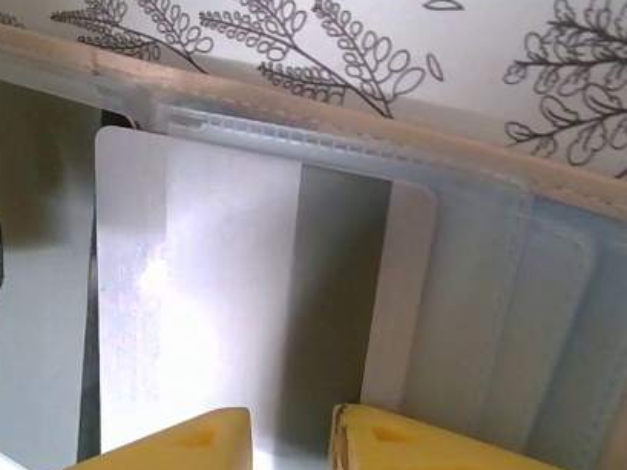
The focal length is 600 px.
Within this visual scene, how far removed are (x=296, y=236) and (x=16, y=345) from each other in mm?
72

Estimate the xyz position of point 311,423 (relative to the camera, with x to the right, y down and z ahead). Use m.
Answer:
(0.000, 0.030, 0.096)

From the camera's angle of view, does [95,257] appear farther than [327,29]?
Yes

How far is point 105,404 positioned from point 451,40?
0.294 ft

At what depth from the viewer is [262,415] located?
0.326 ft

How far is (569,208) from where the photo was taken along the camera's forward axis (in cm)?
7.5

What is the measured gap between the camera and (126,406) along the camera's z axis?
0.112m

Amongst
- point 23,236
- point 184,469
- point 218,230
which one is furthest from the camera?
point 23,236

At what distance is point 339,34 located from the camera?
0.085 m

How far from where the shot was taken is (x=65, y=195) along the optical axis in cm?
10.6

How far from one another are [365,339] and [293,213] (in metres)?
0.021

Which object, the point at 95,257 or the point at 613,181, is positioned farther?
the point at 95,257

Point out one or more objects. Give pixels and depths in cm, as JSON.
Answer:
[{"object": "grey card", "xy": [223, 299], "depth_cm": 9.6}]

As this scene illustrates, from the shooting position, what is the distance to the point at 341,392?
9.3cm

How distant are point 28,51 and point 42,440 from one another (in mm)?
81

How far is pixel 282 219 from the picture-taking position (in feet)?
0.288

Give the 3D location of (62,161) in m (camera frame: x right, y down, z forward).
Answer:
(-0.045, -0.013, 0.105)

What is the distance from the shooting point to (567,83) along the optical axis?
2.91 inches
